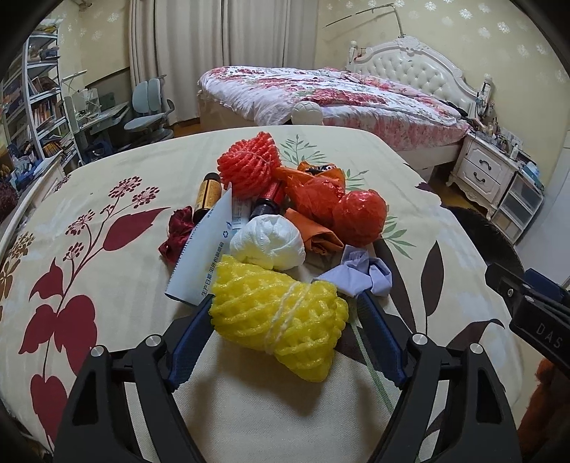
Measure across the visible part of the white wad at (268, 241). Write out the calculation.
Physical size ≈ 4.5 cm
Opposite edges: (230, 240), (303, 243)
Size in the image = √((303 − 230)² + (243 − 240)²) = 73 px
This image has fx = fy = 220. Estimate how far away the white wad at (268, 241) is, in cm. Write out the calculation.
Depth = focal length × physical size ÷ size in the image = 220 × 4.5 ÷ 73 = 13.6 cm
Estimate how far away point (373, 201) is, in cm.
14.4
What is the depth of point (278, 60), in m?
2.228
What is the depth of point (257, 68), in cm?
159.3
